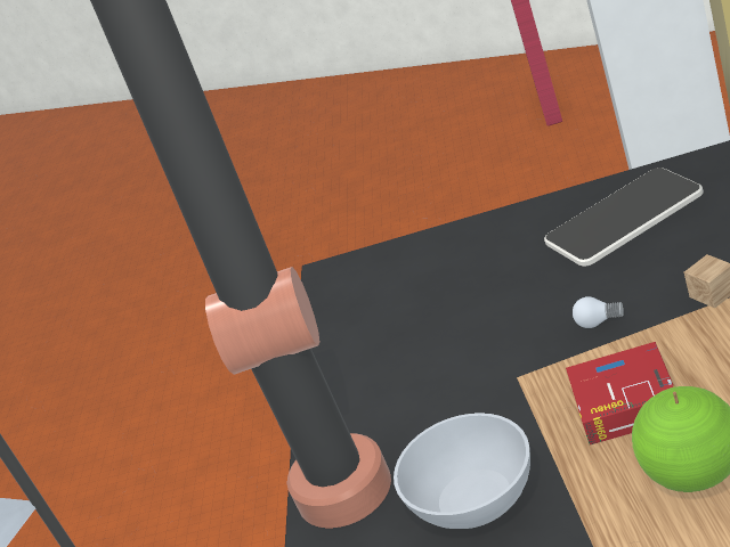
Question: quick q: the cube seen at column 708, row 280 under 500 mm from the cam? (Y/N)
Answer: N

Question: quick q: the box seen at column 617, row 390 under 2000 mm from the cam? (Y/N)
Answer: Y

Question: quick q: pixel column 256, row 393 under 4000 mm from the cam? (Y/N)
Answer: Y

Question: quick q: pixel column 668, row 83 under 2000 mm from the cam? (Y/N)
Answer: N

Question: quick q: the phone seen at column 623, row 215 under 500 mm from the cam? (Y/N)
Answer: N

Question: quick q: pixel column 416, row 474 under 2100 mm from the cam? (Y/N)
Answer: Y

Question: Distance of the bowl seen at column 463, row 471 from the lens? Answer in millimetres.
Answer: 1037 mm

